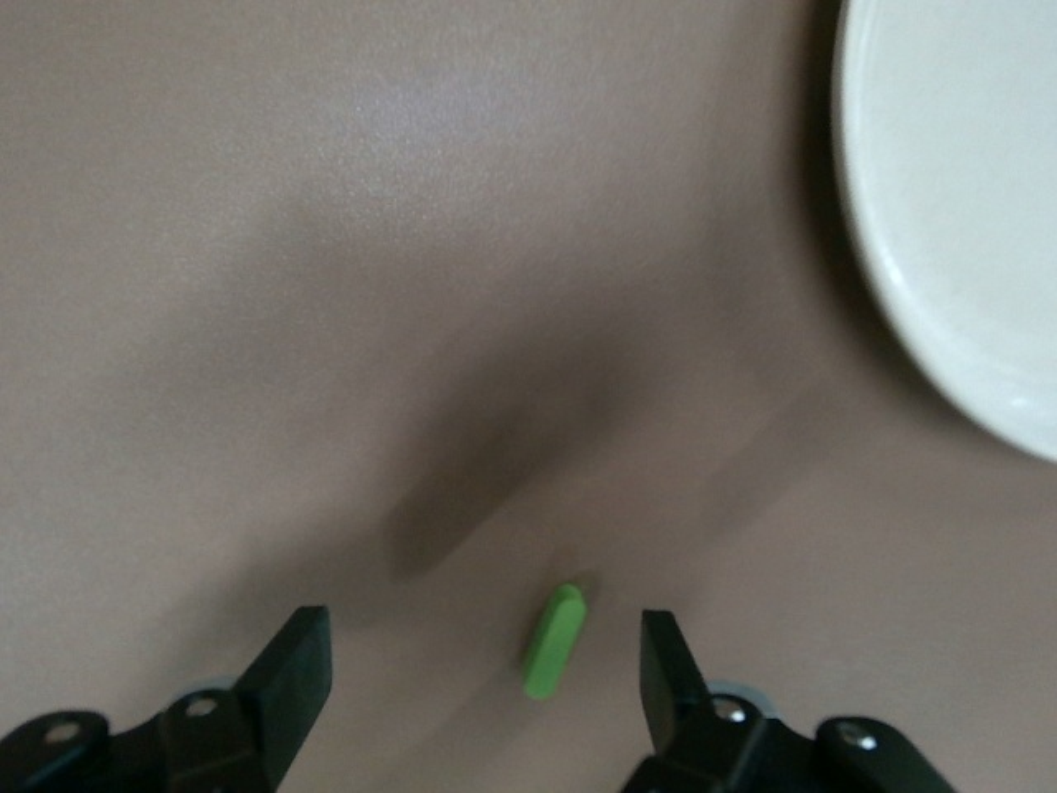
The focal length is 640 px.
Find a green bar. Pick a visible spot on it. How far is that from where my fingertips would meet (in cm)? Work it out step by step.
Where the fingertips would meet: at (490, 631), depth: about 16.4 cm
Green bar: at (555, 640), depth: about 17.6 cm
Forward = object depth - fingertip depth = 17.6 - 16.4 = 1.2 cm
Right of the fingertips: about 1.7 cm
Down from the fingertips: about 0.7 cm
Straight-line distance = sqrt(forward^2 + right^2 + down^2) = sqrt(1.2^2 + 1.7^2 + 0.7^2) = 2.2 cm
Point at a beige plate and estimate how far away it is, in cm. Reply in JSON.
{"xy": [975, 248], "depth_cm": 16.9}
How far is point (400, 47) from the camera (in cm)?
14.7
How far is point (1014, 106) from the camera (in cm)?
16.4
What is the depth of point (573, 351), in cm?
16.6
